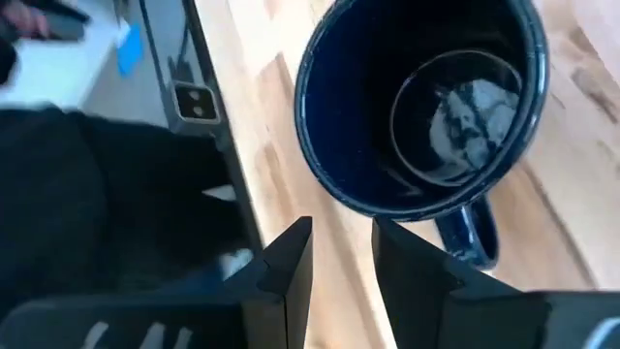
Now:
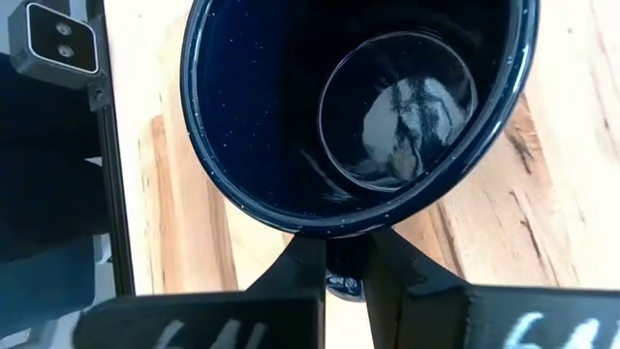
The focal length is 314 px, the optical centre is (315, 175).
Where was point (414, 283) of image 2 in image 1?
on the gripper
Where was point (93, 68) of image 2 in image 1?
[216, 117]
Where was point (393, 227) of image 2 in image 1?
[487, 195]
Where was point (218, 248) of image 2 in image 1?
[336, 240]
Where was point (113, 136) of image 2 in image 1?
[237, 166]
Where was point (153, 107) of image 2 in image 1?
[263, 136]
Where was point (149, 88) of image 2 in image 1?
[258, 123]
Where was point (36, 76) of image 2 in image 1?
[183, 133]
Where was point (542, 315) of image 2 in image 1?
moved
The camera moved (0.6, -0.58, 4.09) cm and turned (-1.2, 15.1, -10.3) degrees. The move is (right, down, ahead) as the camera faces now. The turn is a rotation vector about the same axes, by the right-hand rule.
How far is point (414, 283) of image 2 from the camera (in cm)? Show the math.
Match in image 1: it moves with the camera, so can't triangulate
Depth by eye ≈ 6.2 cm
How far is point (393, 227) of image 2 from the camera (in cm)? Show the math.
Match in image 1: (487, 195)
Lens distortion: small
Corrected for the turn = (487, 195) rotated by (1.2, -15.1, 10.3) degrees = (386, 207)
Parallax in y = 207 − 227 = -20 px
Pixels from centre = 207 − 175 = 32 px
Depth = (focal length × move down − pixels from centre × move ahead) ÷ parallax = (314 × (-0.58) − 32 × 4.09) ÷ (-20) = (-182.12 − 130.88) ÷ (-20) = -313 ÷ (-20) = 15.7 cm
